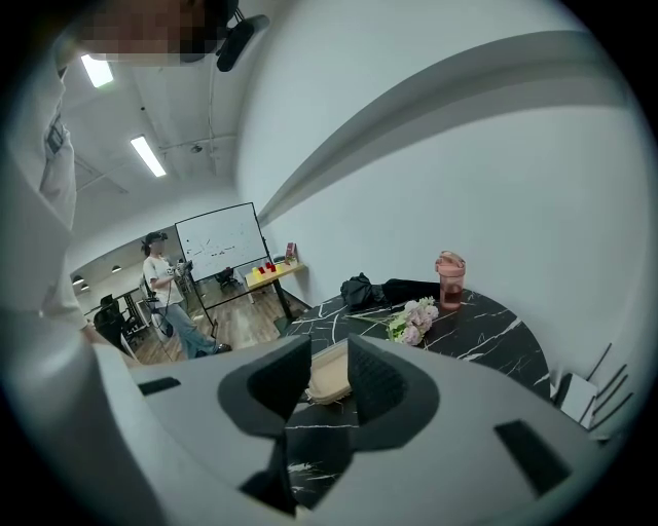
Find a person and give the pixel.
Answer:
(166,284)

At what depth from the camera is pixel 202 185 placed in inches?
104.29

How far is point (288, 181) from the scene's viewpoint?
1.083m

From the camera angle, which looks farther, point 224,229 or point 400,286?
point 224,229

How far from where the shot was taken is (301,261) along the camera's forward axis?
5.567 feet

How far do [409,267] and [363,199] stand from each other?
41.3cm

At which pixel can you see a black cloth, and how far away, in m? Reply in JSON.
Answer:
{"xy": [360, 292], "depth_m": 0.600}

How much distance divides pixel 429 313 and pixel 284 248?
1873mm

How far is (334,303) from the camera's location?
2.215 feet

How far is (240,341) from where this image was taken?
168.2 centimetres

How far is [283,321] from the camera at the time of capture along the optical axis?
186.2cm

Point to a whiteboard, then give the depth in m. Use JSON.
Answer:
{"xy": [217, 241], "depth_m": 1.906}

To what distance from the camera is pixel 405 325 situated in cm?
35.7

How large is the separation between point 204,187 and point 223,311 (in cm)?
268.9

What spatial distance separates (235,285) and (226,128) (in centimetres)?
298.8

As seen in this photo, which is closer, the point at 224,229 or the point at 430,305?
the point at 430,305

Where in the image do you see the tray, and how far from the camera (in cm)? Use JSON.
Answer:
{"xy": [326, 378], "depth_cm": 31.4}

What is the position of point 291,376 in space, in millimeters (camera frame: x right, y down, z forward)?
(-21, 66, 74)

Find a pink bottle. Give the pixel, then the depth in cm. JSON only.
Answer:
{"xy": [450, 276], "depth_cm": 39.9}

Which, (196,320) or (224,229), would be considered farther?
(196,320)

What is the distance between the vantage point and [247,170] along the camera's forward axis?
6.150 feet

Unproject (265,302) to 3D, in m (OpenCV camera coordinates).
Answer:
(-1.150, 0.775, 2.643)
